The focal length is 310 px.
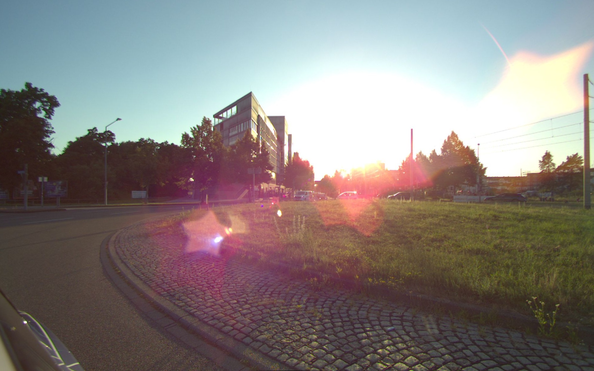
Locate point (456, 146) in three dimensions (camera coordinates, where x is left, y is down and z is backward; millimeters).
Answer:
(-36013, -8204, -67823)

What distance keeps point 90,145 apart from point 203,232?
6537 centimetres

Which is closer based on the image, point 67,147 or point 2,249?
point 2,249

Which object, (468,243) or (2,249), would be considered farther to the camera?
(2,249)

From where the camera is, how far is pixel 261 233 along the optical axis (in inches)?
340

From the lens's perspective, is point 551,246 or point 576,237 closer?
point 551,246

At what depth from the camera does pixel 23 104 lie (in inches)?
1582

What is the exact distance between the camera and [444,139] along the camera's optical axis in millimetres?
69923

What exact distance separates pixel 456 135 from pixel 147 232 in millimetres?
72441

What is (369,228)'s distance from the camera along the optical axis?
30.5ft

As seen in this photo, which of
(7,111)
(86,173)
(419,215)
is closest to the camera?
(419,215)

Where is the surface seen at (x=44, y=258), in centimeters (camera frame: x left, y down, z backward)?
(552, 160, -687)

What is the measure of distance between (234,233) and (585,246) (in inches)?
297

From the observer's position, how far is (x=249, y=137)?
5541cm

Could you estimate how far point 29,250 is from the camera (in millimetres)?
7849

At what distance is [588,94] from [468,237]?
66.8 ft

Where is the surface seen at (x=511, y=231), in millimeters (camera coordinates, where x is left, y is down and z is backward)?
(-5743, 1196, -8094)

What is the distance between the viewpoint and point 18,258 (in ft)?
22.4

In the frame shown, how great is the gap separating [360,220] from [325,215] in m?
2.11

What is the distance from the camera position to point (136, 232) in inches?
425

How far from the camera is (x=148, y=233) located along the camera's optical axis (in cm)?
1012

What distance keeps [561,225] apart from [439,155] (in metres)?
65.5

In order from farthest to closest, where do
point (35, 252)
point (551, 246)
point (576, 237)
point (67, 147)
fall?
point (67, 147) > point (35, 252) > point (576, 237) > point (551, 246)
